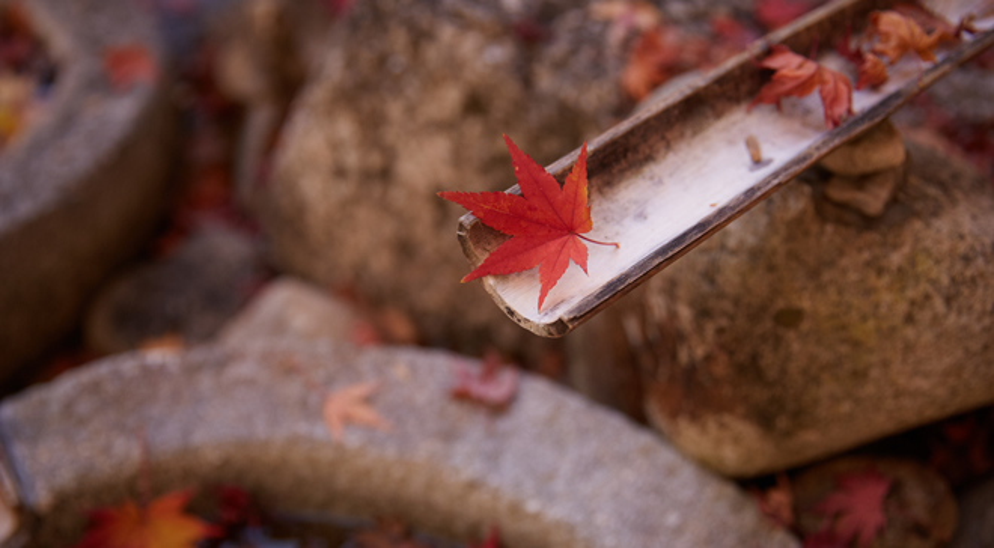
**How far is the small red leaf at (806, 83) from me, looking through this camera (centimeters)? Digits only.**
27.3

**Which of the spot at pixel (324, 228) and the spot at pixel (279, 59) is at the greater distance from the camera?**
spot at pixel (279, 59)

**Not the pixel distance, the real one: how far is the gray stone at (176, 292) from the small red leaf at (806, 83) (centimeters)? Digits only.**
55.5

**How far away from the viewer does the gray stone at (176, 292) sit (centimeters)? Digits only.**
62.7

